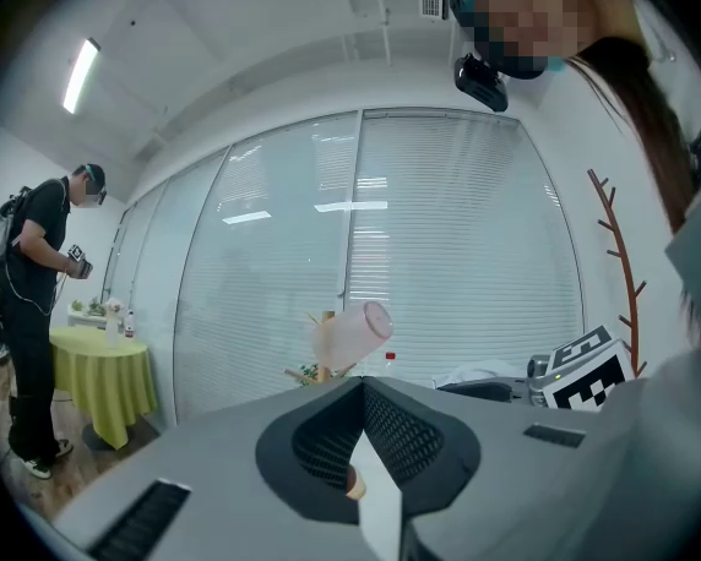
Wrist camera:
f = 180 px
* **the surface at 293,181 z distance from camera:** 89.3 centimetres.
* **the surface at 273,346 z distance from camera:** 72.6 centimetres.
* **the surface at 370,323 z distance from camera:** 20.7 centimetres.
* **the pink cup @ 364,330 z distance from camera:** 20.9 centimetres.
